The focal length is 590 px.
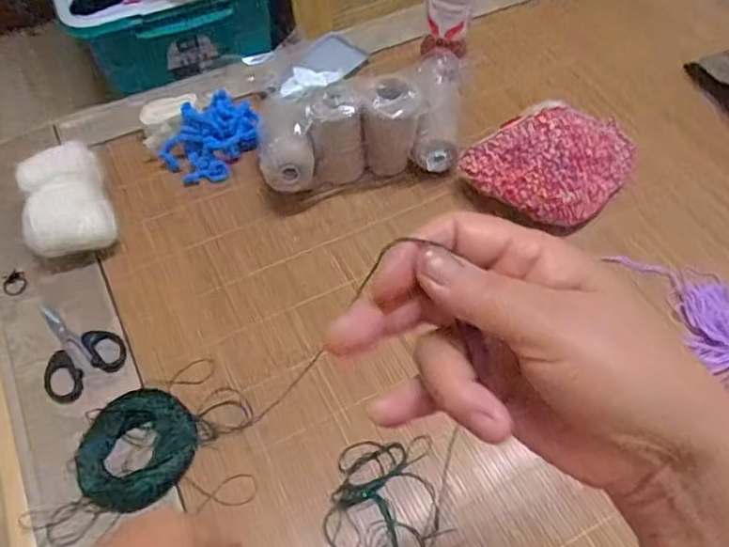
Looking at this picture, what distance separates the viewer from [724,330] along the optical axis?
55.2cm

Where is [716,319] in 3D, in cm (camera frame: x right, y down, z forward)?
(33.4, 4.3, 56.1)

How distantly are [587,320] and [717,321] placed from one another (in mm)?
439

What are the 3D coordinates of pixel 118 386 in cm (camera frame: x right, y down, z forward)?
(-23.1, 10.7, 55.7)

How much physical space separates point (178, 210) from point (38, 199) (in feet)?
0.472

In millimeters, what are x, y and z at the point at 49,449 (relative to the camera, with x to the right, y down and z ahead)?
(-283, 158, 531)

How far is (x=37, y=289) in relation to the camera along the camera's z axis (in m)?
0.626

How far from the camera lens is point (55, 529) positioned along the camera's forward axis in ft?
1.613

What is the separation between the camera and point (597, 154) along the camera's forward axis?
63.0 cm

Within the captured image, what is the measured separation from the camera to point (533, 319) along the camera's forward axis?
0.676ft

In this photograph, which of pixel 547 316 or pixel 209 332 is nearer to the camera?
pixel 547 316

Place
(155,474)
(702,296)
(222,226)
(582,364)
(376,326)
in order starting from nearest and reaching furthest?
(582,364) → (376,326) → (155,474) → (702,296) → (222,226)

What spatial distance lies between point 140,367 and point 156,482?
0.374 feet

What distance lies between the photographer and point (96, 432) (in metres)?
0.522

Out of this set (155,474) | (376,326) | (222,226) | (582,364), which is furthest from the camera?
(222,226)

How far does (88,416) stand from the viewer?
537 millimetres

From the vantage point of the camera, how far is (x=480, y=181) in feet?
2.096

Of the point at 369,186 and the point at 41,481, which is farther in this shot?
the point at 369,186

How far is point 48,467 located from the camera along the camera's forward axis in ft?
1.716

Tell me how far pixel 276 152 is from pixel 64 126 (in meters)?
0.331

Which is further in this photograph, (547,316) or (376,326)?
(376,326)

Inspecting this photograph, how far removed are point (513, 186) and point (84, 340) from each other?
466 millimetres

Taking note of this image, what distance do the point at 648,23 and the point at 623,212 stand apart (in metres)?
0.401
